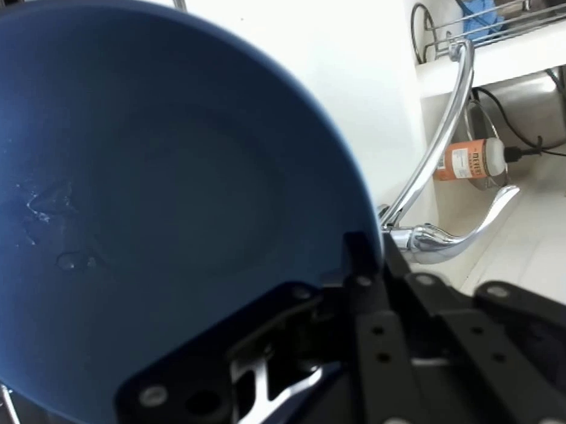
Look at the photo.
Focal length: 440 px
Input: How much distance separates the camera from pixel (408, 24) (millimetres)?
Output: Estimated at 820 millimetres.
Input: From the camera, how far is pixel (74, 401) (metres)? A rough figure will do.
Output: About 0.18 metres from the camera.
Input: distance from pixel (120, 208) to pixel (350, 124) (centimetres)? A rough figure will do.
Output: It comes to 66 centimetres.
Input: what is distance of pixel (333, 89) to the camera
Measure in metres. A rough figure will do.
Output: It's 0.81 metres away.
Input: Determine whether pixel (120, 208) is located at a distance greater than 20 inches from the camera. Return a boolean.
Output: false
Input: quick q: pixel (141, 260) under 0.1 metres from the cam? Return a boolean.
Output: false
